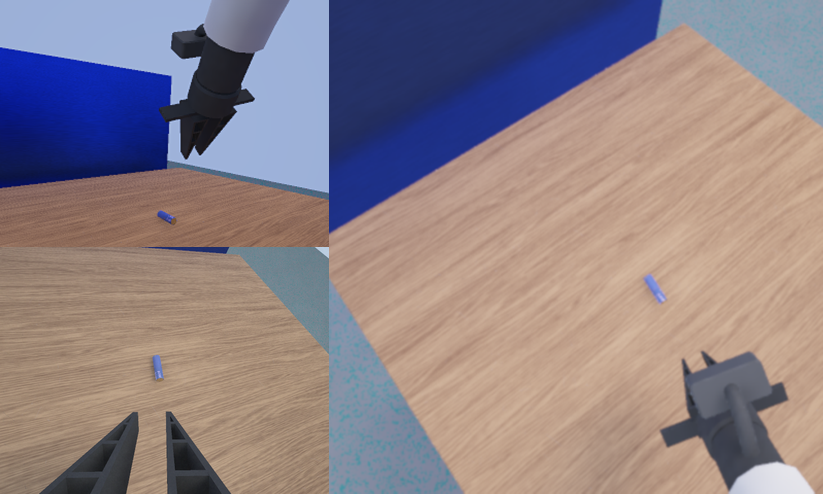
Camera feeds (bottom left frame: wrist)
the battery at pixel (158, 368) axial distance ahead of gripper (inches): 8.1
